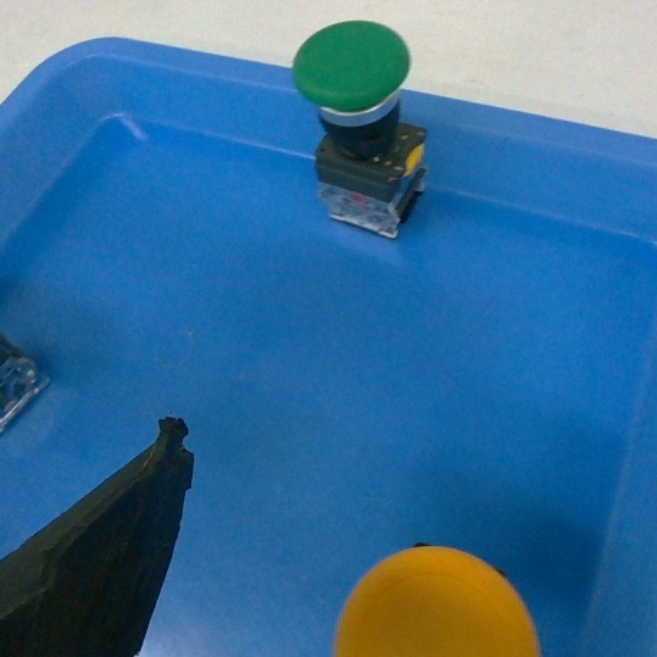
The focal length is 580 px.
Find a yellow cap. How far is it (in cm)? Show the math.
Pixel: (437, 603)
Endpoints: (347, 601), (522, 601)
Size in pixels = 522 - 347 = 175 px
True size ≈ 3.3 cm
Depth = focal length * true size / size in pixels = 580 * 3.3 / 175 = 10.9 cm
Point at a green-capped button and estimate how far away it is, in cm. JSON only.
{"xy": [351, 65], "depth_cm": 18.1}
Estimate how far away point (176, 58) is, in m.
0.27
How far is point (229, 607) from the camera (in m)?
0.18
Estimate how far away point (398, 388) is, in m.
0.21
